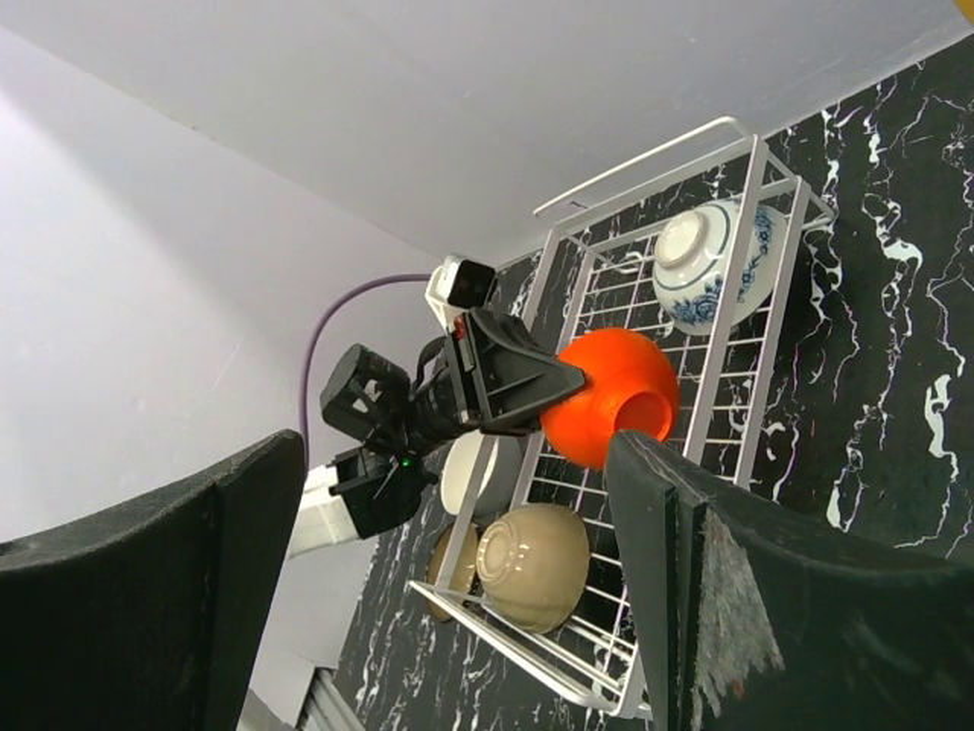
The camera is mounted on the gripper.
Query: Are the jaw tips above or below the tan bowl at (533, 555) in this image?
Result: Above.
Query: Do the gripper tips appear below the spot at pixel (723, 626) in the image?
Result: No.
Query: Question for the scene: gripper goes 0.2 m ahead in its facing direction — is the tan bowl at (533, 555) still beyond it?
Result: No.
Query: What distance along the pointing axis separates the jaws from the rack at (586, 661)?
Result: Around 0.050 m.
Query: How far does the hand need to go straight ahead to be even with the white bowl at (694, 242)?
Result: Around 0.274 m.
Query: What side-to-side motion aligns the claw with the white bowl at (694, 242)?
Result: Right: 0.168 m.
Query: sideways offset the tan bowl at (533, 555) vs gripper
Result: Right: 0.047 m.
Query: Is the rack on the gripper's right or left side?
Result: Right.
